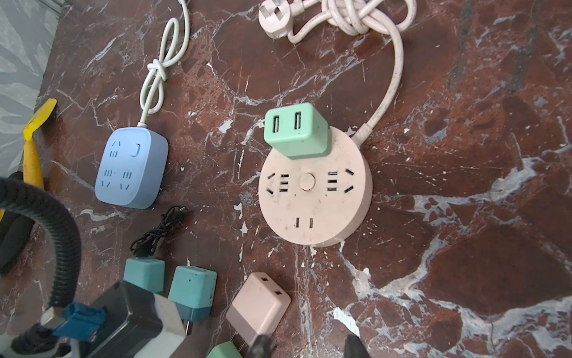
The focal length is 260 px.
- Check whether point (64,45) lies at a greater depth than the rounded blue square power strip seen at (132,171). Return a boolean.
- True
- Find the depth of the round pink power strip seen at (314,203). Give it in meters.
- That's 0.219 m.
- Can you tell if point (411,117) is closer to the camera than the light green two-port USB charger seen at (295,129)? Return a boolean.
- False
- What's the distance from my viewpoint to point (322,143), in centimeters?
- Approximately 20.6 cm.
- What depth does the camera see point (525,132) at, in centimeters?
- Roughly 18.5 cm.
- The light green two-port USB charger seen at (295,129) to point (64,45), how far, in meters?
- Approximately 0.695 m.
